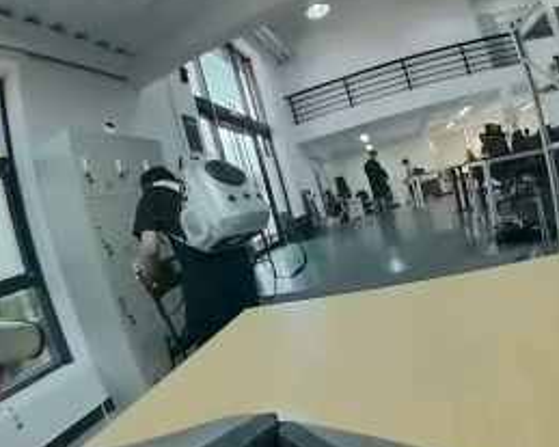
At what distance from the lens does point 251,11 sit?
2340 millimetres

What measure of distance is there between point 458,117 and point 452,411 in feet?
16.463

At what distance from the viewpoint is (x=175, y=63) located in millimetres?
2685

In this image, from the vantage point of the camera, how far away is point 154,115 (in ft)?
10.271

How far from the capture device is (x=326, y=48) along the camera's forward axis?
15.254ft

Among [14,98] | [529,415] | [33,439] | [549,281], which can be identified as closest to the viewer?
[529,415]

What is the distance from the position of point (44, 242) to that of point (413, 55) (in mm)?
4961

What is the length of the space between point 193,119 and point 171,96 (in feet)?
1.269

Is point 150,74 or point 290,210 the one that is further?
point 290,210

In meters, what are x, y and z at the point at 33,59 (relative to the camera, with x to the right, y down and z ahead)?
(-1.767, -1.232, 1.962)

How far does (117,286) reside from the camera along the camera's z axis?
1.784 m

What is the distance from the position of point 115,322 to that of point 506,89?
18.259ft

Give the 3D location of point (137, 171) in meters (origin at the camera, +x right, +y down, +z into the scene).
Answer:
(-0.978, -0.370, 2.163)

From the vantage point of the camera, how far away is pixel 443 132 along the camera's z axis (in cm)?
444.7

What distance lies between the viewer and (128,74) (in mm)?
2791

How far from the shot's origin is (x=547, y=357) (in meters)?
0.318

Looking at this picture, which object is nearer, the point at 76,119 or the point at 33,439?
the point at 33,439

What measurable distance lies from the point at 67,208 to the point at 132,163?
550 millimetres

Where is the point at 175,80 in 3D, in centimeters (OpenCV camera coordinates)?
(-118.9, -166.2, 360.3)

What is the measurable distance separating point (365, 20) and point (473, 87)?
183.4 centimetres

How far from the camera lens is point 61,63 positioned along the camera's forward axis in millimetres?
2196

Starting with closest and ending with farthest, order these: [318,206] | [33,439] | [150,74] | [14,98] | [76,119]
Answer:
[33,439]
[14,98]
[76,119]
[150,74]
[318,206]

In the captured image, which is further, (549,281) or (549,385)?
(549,281)
